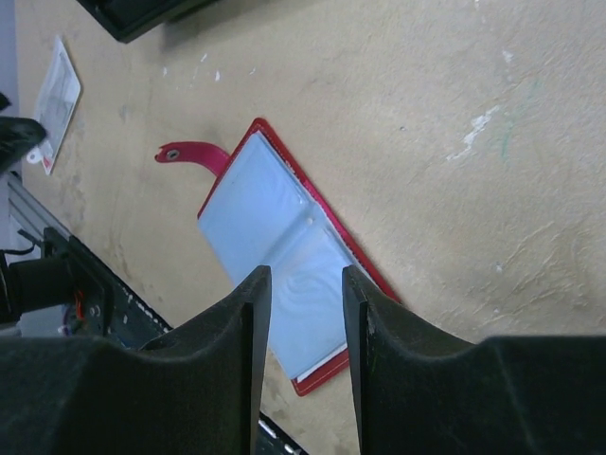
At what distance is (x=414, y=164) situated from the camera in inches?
7.23

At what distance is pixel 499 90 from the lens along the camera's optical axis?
0.511 ft

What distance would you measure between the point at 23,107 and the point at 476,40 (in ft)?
2.132

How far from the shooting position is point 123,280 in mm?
410

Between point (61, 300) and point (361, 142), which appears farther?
point (61, 300)

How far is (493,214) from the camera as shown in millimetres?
163

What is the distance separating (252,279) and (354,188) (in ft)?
0.335

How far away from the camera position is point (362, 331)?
0.090 metres

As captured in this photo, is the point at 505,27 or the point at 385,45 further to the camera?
the point at 385,45

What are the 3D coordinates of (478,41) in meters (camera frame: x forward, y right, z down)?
(0.158, 0.073, -0.082)

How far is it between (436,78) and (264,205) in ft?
0.405

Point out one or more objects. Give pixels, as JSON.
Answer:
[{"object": "clear packet", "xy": [59, 95]}]

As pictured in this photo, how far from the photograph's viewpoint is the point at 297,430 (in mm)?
262

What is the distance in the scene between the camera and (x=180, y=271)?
0.332m

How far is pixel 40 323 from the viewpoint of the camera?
0.601 m

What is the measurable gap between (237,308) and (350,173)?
0.422 feet

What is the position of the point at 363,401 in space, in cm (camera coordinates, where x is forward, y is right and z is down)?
(9.0, 1.3, 4.1)

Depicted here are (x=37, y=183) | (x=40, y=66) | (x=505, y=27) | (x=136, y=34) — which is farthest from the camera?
(x=37, y=183)
